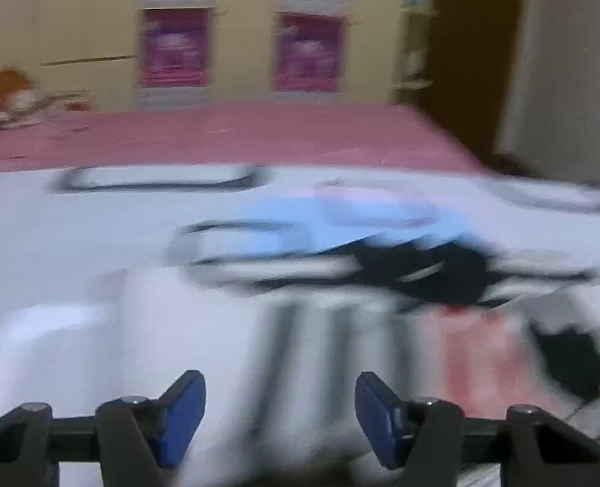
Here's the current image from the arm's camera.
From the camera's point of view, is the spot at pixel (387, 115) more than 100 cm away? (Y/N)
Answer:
Y.
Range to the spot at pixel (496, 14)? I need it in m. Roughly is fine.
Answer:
Around 2.92 m.
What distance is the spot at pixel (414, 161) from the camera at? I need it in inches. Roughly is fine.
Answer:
Around 56 in.
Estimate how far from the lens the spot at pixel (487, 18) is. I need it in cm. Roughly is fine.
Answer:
Around 293 cm.
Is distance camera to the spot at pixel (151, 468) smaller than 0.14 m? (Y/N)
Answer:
Y.
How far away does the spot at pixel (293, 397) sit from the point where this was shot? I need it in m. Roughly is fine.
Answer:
Around 0.23 m.
